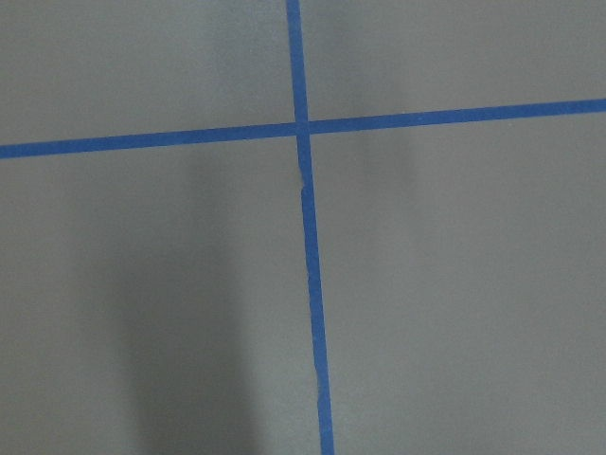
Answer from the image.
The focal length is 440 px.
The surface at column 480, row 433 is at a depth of 34.4 cm.
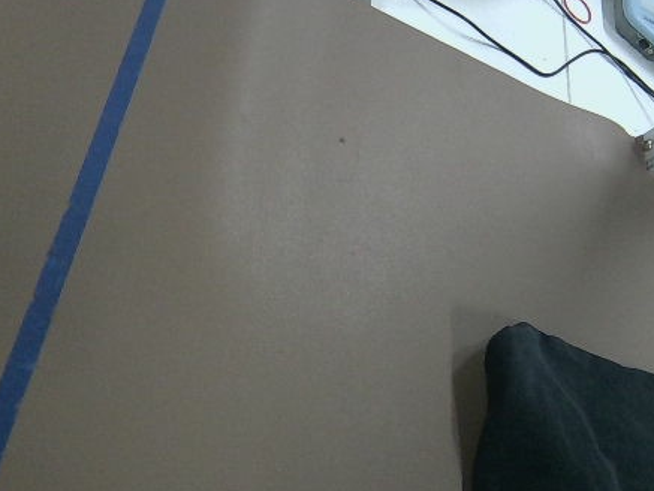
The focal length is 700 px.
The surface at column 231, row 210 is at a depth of 34.7 cm.
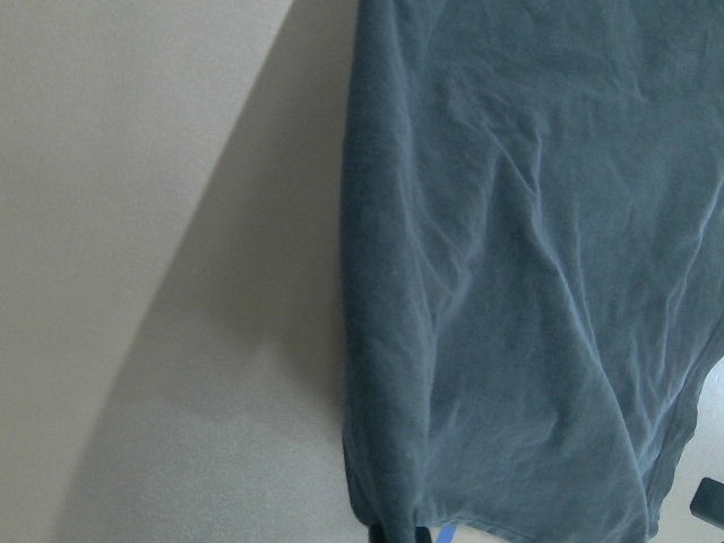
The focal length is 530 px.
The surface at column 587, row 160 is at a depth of 28.0 cm.
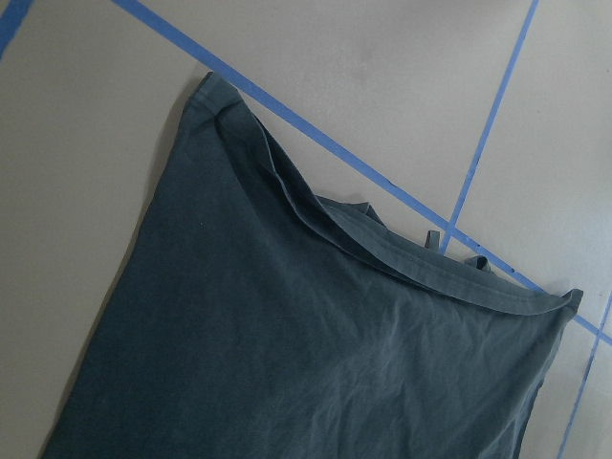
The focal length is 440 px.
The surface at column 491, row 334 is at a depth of 52.1 cm.
